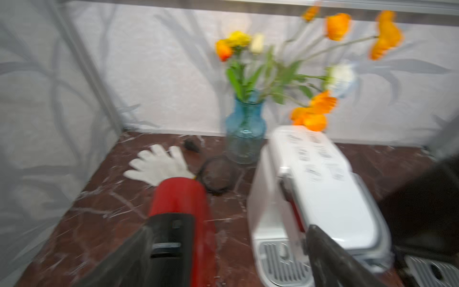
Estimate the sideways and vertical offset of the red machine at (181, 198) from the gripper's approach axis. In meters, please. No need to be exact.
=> Left by 0.07 meters, down by 0.08 meters
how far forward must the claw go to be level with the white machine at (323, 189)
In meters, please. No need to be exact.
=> About 0.09 meters
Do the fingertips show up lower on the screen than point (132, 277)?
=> No
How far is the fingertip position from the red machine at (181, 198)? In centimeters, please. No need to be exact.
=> About 15 centimeters
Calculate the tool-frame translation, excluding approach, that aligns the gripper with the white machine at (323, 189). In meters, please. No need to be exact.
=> Right by 0.11 meters, down by 0.05 meters
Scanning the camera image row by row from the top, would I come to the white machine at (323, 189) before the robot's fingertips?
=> Yes
